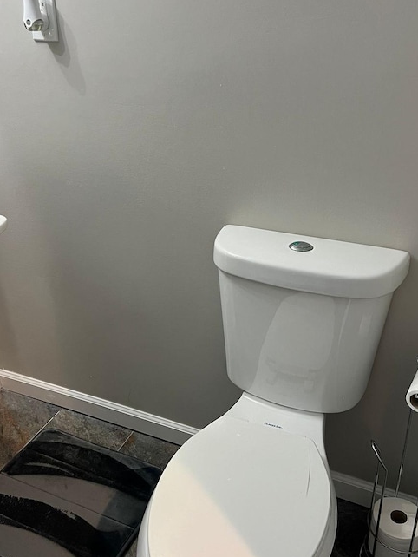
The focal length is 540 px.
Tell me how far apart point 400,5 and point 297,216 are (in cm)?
49

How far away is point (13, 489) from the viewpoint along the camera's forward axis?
1.62 m

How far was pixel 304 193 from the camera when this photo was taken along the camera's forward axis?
4.20 ft

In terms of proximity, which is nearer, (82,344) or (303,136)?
(303,136)

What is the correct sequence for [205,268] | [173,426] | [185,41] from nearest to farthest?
[185,41]
[205,268]
[173,426]

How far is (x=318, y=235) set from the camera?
4.30 feet

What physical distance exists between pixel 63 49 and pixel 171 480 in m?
1.08

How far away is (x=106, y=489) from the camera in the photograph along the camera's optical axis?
162 cm

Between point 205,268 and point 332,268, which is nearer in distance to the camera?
point 332,268

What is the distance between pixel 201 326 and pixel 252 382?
26 cm

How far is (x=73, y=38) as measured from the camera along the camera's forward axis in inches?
52.7

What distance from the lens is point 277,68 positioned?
1184mm

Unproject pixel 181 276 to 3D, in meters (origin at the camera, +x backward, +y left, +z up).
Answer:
(-1.51, 0.08, 0.01)

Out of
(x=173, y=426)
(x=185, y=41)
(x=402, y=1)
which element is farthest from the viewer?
(x=173, y=426)

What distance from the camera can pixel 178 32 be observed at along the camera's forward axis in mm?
1233

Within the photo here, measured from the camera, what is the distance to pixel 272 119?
1.23 metres

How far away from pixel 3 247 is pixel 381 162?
120 cm

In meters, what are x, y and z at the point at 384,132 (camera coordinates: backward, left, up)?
(-1.16, -0.38, 0.31)

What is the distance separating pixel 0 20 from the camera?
1392mm

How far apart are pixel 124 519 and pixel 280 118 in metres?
1.17

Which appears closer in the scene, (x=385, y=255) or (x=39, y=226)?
(x=385, y=255)

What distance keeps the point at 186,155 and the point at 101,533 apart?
1051mm

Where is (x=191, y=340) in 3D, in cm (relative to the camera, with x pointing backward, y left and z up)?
(-160, 5, -18)
